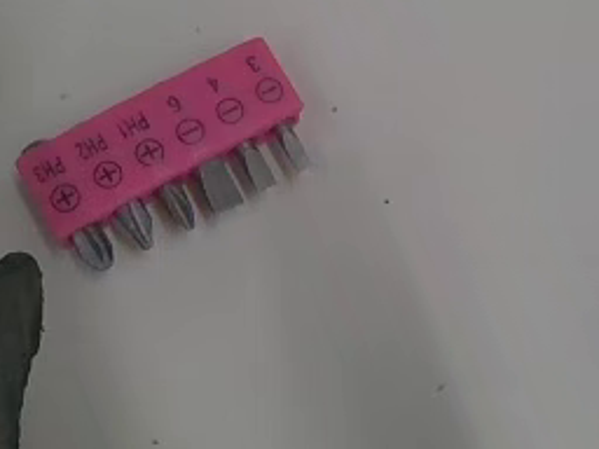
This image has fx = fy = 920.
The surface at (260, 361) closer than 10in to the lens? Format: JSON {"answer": true}
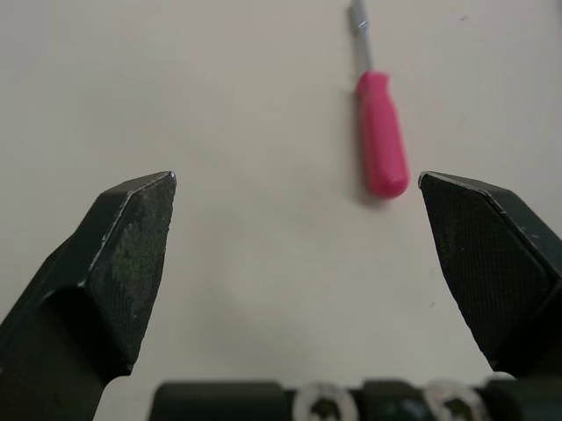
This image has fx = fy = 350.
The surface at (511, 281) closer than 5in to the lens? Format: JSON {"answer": true}
